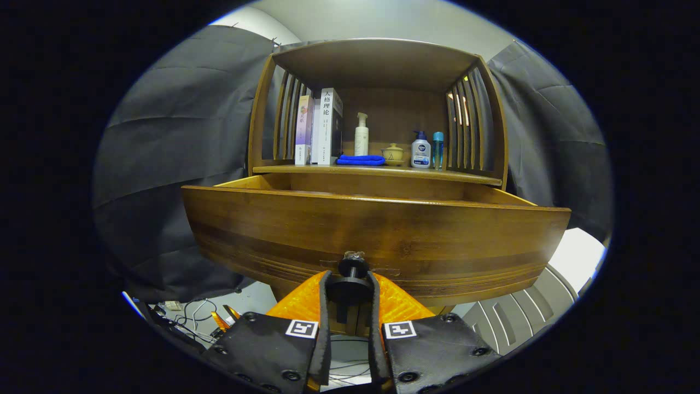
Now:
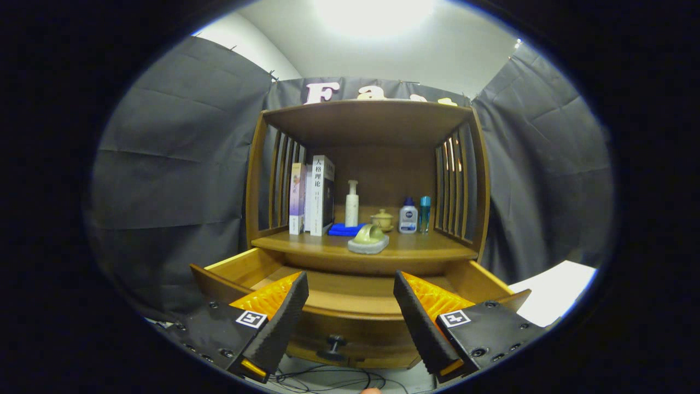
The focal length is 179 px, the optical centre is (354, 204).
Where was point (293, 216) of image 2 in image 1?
[299, 146]
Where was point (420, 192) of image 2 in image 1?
[432, 132]
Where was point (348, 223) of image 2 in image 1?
[357, 153]
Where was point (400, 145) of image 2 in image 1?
[409, 88]
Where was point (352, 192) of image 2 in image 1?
[361, 125]
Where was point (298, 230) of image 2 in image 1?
[304, 161]
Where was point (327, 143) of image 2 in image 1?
[335, 84]
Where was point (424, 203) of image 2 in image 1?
[437, 138]
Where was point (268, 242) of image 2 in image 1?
[271, 167]
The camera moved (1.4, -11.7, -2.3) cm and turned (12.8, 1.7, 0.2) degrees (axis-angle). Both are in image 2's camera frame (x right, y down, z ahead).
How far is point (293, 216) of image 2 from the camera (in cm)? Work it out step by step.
Match in image 1: (299, 146)
Lens distortion: too large to triangulate
Depth ≈ 50.5 cm
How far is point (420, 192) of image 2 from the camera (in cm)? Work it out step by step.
Match in image 1: (432, 132)
Lens distortion: too large to triangulate
Depth ≈ 65.7 cm
